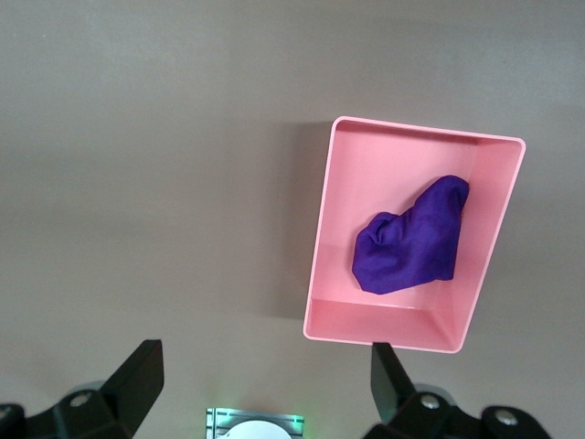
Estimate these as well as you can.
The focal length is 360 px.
lens-to-surface at [535, 422] distance:
9.5cm
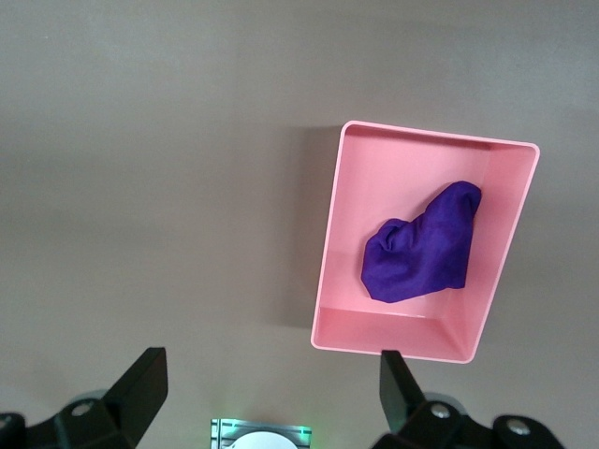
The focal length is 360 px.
lens-to-surface at [337, 303] distance:
61.5cm
